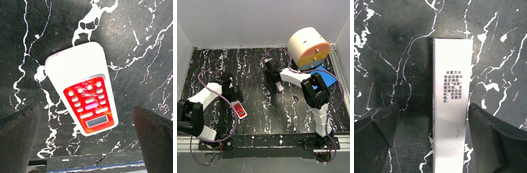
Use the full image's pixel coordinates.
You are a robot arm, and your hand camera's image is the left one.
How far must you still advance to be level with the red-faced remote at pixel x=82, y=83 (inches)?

0.7

